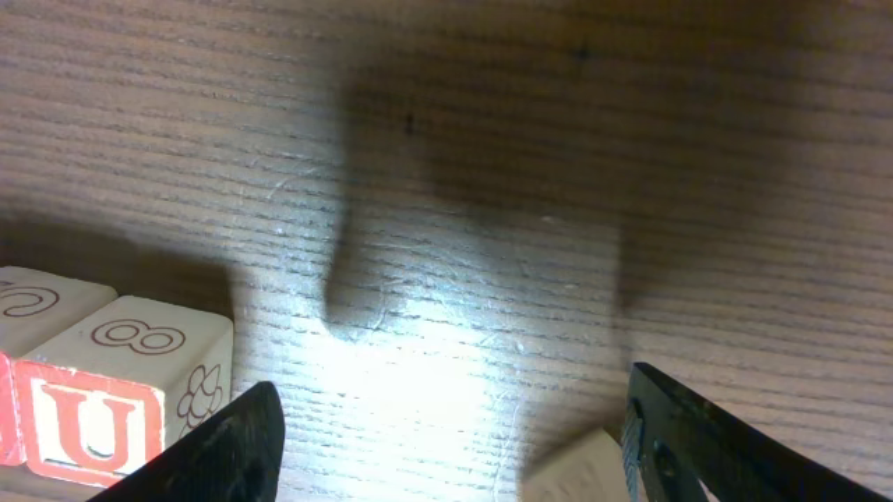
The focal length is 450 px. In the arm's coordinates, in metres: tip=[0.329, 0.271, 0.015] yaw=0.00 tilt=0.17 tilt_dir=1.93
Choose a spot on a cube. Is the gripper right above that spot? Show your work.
Cube: pixel (122, 384)
Where the gripper would land: (447, 359)
Error right in the image ≈ -0.063 m
Error up in the image ≈ 0.009 m, after correcting for the viewing angle (in raw pixels, the point is below the landing spot)
Image right, in the arm's axes = (cos(yaw), sin(yaw)) = (cos(0.00), sin(0.00)) = (1.000, 0.000)
Image up, in the arm's axes = (-sin(yaw), cos(yaw)) = (0.000, 1.000)
Move = error right · image right + error up · image up = -0.063 · (1.000, 0.000) + 0.009 · (0.000, 1.000) = (-0.063, 0.009) m
Target = tip + move = (0.329, 0.271) + (-0.063, 0.009) = (0.266, 0.280) m
Distance to move = √((-0.063)² + 0.009²) = 0.064 m
Lined up (within 0.02 m)? 0.064 ≥ 0.02, so no
